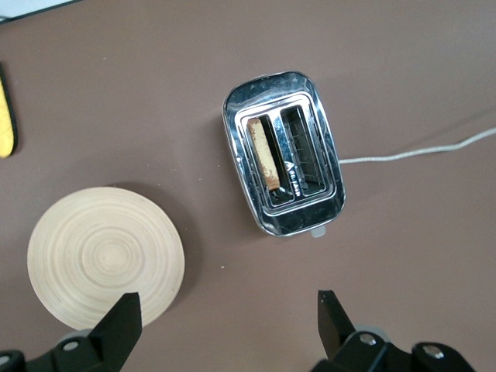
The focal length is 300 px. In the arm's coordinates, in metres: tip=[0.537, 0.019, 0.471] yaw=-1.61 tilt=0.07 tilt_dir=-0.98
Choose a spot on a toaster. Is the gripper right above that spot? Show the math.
Toaster: at (282, 163)
Where the gripper would land: (230, 199)
Gap right in the picture ~ 0.082 m
Gap up in the picture ~ 0.072 m
Picture right, in the arm's axes = (cos(yaw), sin(yaw)) = (cos(-1.61), sin(-1.61)) = (-0.039, -0.999)
Picture up, in the arm's axes = (-sin(yaw), cos(yaw)) = (0.999, -0.039)
Move = gap right * picture right + gap up * picture up = 0.082 * (-0.039, -0.999) + 0.072 * (0.999, -0.039) = (0.069, -0.085) m
Target = tip + move = (0.537, 0.019) + (0.069, -0.085) = (0.606, -0.066) m
Length of the move = sqrt(0.069**2 + (-0.085)**2) = 0.109 m
Lined up (within 0.02 m)? 0.109 >= 0.02, so no
